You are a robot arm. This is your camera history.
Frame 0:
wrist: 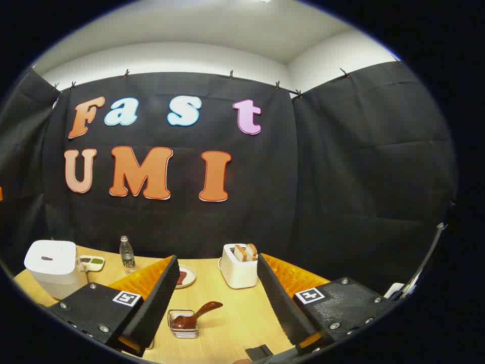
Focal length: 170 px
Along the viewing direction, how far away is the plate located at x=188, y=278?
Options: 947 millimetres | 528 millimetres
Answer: 528 millimetres
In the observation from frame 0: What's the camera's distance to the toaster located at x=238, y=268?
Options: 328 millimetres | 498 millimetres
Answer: 498 millimetres
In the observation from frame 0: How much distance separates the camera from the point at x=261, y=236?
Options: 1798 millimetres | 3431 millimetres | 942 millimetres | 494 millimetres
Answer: 942 millimetres
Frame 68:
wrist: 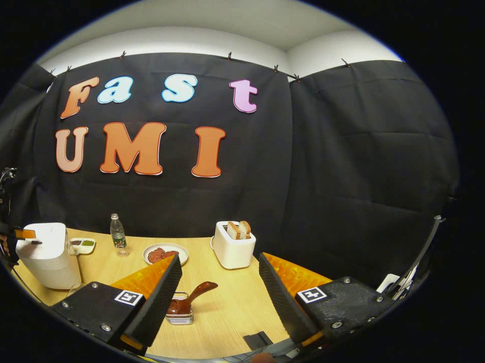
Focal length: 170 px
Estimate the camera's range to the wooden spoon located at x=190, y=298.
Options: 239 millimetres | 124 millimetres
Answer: 239 millimetres
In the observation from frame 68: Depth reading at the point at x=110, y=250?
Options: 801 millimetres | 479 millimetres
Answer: 479 millimetres
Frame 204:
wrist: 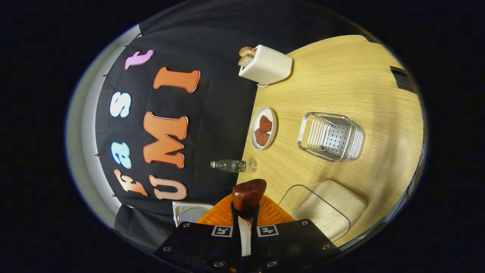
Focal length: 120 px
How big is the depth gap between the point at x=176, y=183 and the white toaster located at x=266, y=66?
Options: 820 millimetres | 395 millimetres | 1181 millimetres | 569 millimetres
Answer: 395 millimetres
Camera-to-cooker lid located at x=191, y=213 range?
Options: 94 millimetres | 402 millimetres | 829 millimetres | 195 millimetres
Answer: 402 millimetres
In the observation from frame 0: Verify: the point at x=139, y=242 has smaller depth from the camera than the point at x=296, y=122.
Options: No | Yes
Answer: Yes
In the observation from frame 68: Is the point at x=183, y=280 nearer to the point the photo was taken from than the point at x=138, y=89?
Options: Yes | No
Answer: Yes
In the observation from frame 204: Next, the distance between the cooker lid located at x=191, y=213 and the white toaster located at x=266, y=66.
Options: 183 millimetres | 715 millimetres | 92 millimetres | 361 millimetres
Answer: 715 millimetres
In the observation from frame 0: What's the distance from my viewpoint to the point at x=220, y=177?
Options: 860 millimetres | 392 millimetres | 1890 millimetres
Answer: 860 millimetres
